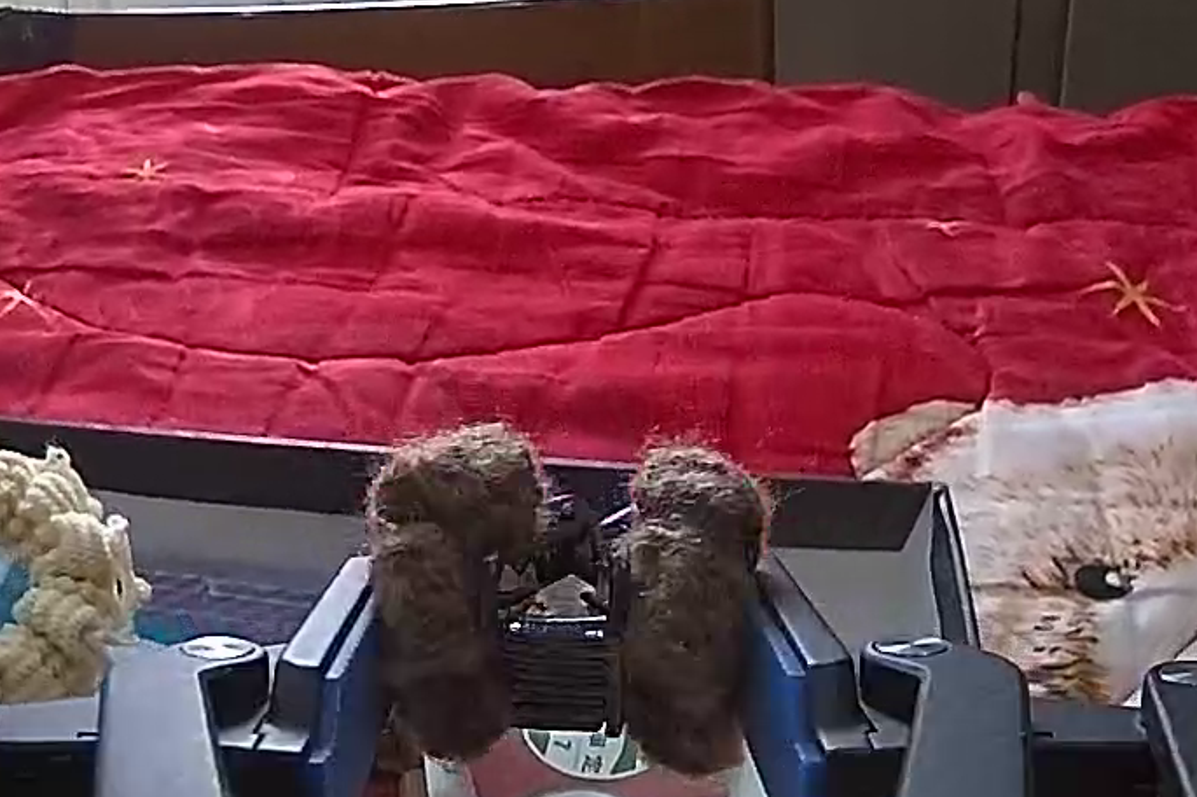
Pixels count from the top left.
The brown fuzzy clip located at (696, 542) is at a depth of 12.8 cm.
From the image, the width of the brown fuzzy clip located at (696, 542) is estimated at 1.1 cm.
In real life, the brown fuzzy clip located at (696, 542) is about 3.4 cm long.
